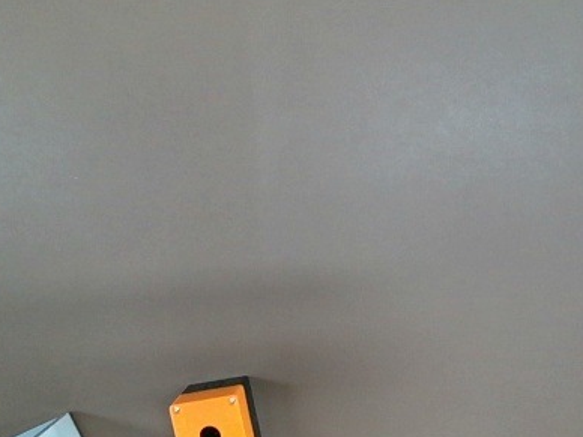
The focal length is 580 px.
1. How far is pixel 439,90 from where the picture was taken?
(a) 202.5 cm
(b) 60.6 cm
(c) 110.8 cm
b
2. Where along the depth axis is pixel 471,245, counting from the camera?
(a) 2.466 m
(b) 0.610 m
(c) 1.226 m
b
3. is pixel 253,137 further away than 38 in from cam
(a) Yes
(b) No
b
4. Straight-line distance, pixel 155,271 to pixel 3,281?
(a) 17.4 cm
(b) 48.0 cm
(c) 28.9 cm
a
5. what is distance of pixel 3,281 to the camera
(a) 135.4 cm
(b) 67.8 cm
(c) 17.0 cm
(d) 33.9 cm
b
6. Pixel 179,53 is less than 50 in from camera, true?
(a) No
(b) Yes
b
